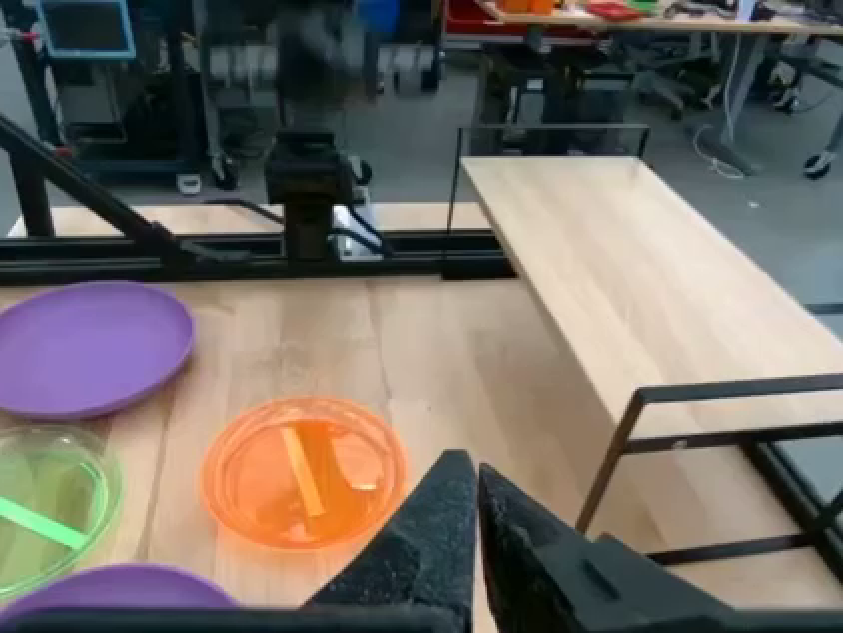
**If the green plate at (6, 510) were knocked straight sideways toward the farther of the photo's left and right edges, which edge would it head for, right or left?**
right

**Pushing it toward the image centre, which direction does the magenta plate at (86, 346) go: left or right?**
right

